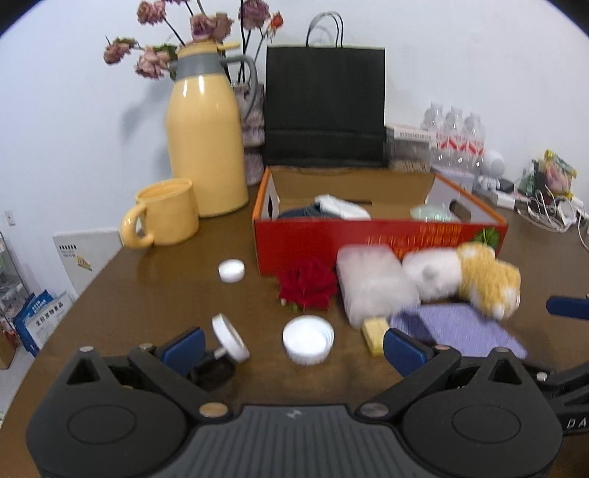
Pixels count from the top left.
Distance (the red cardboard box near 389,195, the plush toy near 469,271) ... 0.29 meters.
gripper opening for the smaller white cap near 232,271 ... 0.03 meters.
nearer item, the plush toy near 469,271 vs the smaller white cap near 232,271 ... The plush toy.
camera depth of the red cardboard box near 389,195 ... 0.49 meters.
